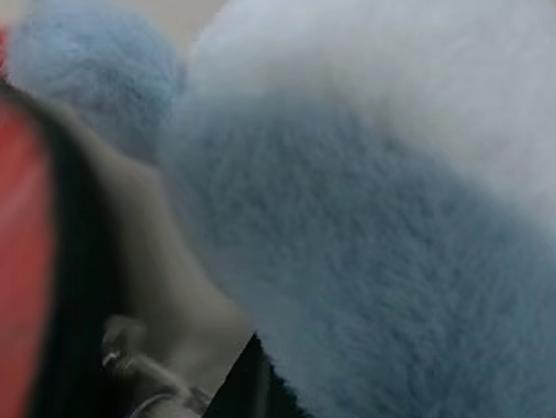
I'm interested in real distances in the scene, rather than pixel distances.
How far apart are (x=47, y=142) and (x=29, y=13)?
94 mm

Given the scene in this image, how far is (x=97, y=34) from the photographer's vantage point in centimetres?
6.9

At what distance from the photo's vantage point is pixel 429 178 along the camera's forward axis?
0.060 meters

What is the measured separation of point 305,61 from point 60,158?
0.350 feet

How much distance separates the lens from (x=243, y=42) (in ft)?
0.224

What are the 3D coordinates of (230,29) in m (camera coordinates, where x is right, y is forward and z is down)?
(-0.005, 0.071, -0.018)

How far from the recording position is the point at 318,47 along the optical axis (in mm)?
64

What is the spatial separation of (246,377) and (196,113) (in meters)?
0.027

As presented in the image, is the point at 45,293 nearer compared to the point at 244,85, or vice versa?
the point at 244,85

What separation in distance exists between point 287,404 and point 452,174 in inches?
1.04

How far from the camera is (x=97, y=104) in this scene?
6.9 centimetres

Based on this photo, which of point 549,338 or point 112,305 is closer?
point 549,338

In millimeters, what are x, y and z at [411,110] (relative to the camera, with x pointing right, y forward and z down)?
(12, 61, -9)

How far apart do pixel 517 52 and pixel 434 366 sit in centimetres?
2.9

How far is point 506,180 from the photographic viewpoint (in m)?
0.060

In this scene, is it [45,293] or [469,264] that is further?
[45,293]

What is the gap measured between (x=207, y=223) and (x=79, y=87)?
0.018 meters

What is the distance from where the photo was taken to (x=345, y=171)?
6.1cm

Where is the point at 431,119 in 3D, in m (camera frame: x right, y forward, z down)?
(0.013, 0.061, -0.008)

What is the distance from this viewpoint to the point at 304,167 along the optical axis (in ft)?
0.204

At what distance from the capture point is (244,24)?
7.0 centimetres
